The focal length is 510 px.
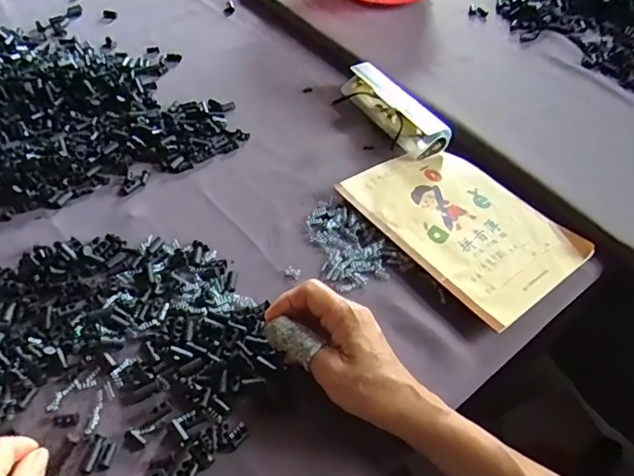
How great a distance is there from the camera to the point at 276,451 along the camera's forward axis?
35.6 centimetres

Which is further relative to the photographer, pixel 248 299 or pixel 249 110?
pixel 249 110

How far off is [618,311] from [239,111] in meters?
0.47

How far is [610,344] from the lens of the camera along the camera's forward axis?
0.57m

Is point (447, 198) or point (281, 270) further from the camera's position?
point (447, 198)

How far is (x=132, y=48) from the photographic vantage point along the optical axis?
0.67m

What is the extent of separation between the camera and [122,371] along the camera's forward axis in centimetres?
37.8

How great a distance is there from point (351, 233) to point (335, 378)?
7.12 inches

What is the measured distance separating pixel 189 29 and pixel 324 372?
22.60 inches

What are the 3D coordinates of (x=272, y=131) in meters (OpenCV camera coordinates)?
(-0.051, -0.122, 0.586)

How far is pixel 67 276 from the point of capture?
1.392 feet

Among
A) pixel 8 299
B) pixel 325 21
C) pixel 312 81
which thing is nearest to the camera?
pixel 8 299

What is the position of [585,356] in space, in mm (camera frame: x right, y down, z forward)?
(320, 142, 608)

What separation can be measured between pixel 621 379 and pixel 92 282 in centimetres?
57.3

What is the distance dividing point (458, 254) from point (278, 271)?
0.17m

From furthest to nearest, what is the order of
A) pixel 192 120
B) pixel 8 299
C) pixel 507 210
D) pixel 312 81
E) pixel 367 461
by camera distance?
1. pixel 312 81
2. pixel 192 120
3. pixel 507 210
4. pixel 8 299
5. pixel 367 461

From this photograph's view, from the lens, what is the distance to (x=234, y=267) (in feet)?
1.48

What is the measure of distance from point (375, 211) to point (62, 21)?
0.53 meters

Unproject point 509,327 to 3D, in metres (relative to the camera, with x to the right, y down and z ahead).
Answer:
(0.158, 0.073, 0.418)

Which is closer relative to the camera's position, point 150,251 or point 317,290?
point 317,290

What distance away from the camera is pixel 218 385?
1.232ft

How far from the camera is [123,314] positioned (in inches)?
16.09

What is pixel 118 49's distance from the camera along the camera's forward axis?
671 mm
